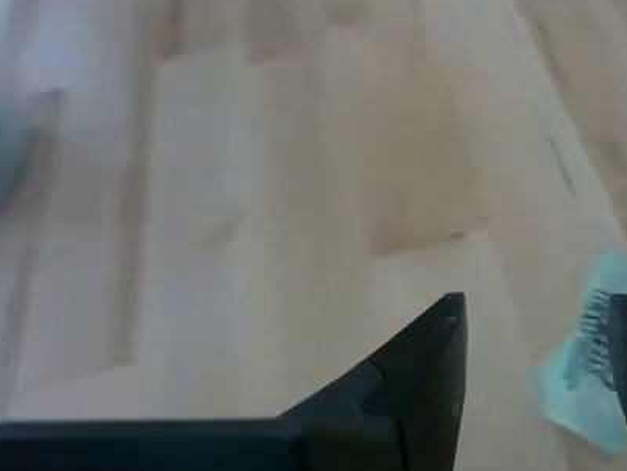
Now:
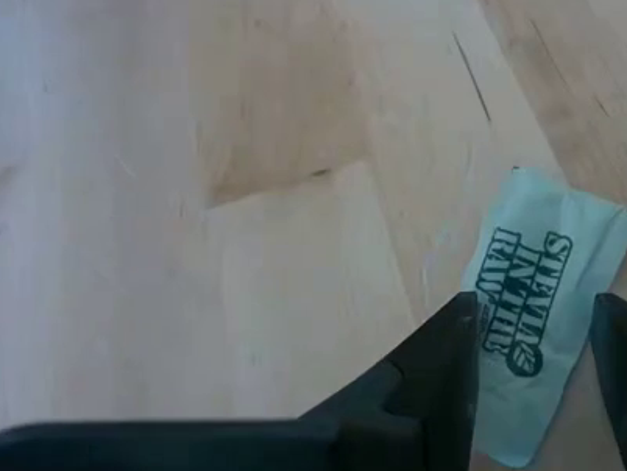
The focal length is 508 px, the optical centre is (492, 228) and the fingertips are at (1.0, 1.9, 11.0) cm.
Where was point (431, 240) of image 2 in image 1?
[539, 292]
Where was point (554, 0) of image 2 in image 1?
[619, 108]
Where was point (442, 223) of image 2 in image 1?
[549, 282]
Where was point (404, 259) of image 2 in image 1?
[522, 306]
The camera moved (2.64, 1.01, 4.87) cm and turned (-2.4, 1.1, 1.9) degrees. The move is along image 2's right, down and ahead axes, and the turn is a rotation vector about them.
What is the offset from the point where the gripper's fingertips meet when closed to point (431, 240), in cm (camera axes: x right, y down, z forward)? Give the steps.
Match in image 1: (539, 292)
Lens distortion: small
Without the rotation = (539, 292) rotated by (2.4, -1.1, -1.9) degrees = (531, 269)
Disparity in x = 531 - 431 = 100 px
Pixels from centre = 531 - 492 = 39 px
Depth = (focal length * move right - pixels from centre * move ahead) / disparity = (508 * 2.64 - 39 * 4.87) / 100 = (1341.12 - 189.93) / 100 = 1151.19 / 100 = 11.5 cm
Right of the camera = (x - centre x) * depth / focal length = (431 - 492) * 11.5 / 508 = -1.4 cm
Down from the camera = (y - centre y) * depth / focal length = (240 - 228) * 11.5 / 508 = 0.3 cm
Offset = (right, down, depth) - fingertips = (-1.4, 0.3, 11.5) - (1.0, 1.9, 11.0) = (-2.4, -1.6, 0.5) cm
Between the fingers? maybe
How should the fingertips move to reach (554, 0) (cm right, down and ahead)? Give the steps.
Match in image 1: (619, 108)
Lens distortion: small
Without the rotation = (619, 108) rotated by (2.4, -1.1, -1.9) degrees = (606, 82)
Disparity in y = 82 - 0 = 82 px
Pixels from centre = 82 - 228 = -146 px
Depth = (focal length * move down - pixels from centre * move ahead) / disparity = (508 * 1.01 - (-146) * 4.87) / 82 = (513.08 - (-711.02)) / 82 = 1224.1 / 82 = 14.9 cm
Right of the camera = (x - centre x) * depth / focal length = (554 - 492) * 14.9 / 508 = 1.8 cm
Down from the camera = (y - centre y) * depth / focal length = (0 - 228) * 14.9 / 508 = -6.7 cm
Offset = (right, down, depth) - fingertips = (1.8, -6.7, 14.9) - (1.0, 1.9, 11.0) = (0.8, -8.6, 3.9) cm
Between the fingers? no
